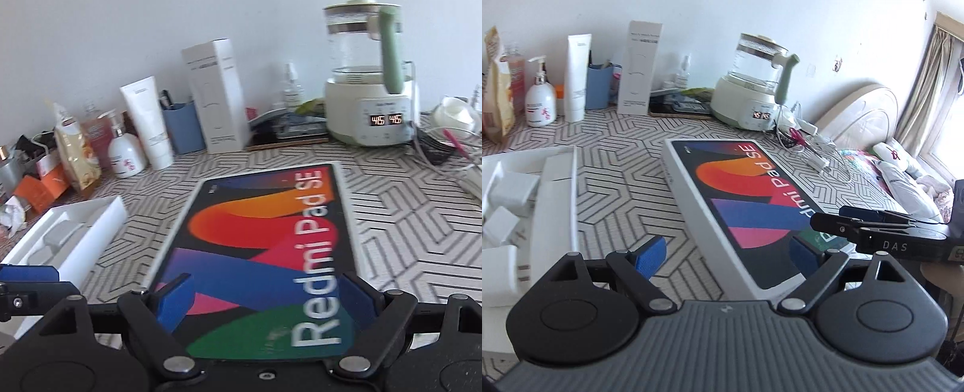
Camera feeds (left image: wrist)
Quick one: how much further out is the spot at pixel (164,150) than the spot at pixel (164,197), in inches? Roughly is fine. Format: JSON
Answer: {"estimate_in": 5}
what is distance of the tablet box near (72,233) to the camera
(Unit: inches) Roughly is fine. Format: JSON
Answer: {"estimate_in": 15}
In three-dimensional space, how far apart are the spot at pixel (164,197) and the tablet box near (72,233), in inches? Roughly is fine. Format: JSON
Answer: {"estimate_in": 6}
